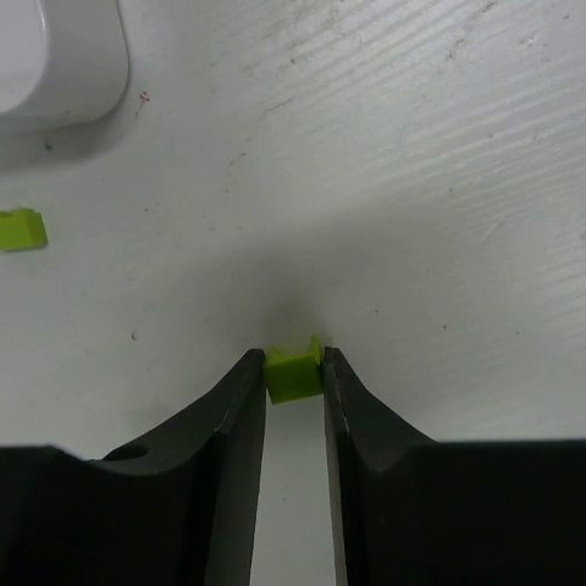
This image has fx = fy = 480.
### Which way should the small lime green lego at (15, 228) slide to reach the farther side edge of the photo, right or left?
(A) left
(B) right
B

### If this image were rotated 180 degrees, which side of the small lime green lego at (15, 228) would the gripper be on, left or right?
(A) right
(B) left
B

